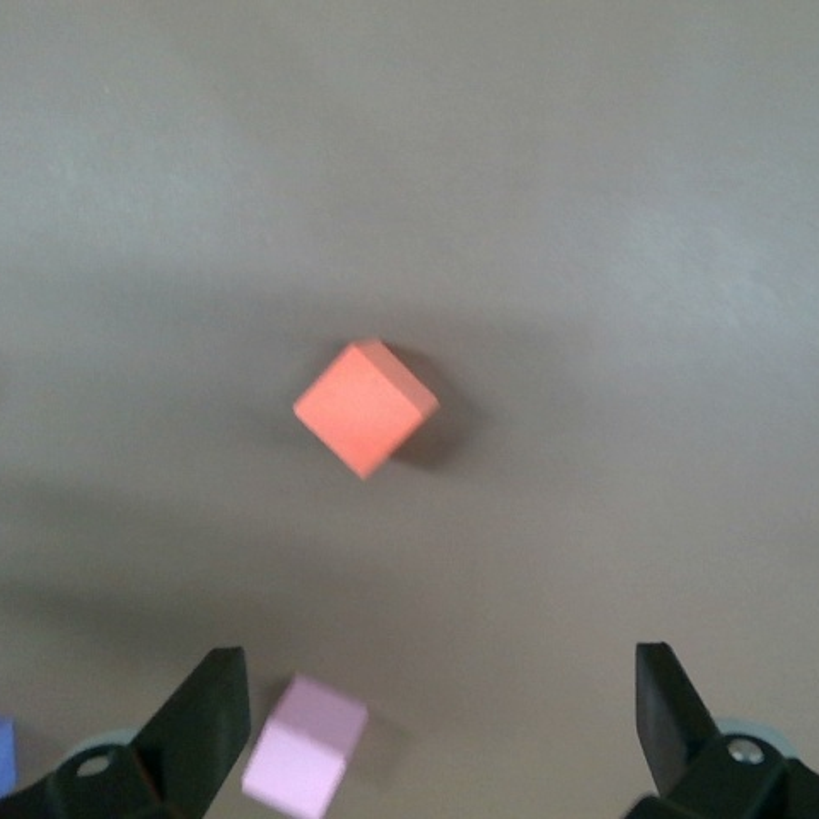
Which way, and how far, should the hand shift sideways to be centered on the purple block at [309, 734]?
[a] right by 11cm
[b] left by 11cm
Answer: b
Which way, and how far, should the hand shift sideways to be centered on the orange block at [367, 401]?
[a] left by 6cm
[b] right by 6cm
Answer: a
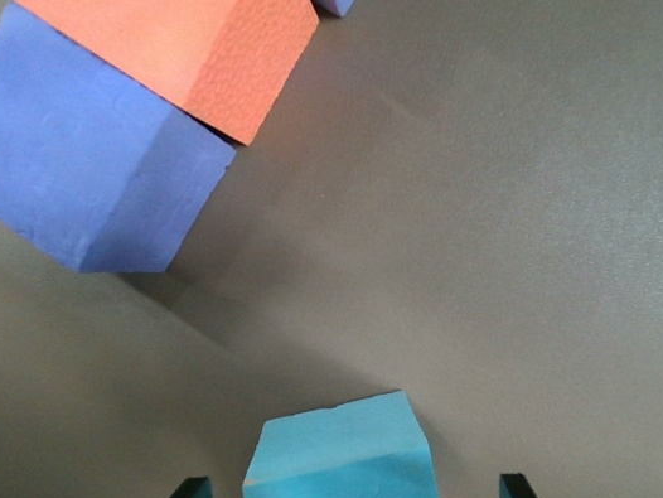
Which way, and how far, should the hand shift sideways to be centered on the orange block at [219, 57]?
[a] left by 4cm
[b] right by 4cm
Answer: a
